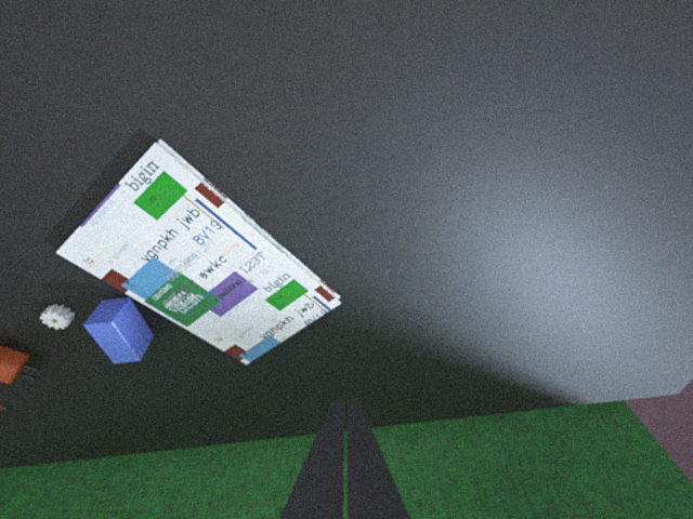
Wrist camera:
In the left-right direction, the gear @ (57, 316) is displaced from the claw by 11.8 inches left.
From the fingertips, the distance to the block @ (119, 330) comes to 12.1 inches.
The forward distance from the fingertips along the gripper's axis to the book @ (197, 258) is 7.6 inches.
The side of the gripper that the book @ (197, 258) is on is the left.
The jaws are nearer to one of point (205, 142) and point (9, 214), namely point (205, 142).
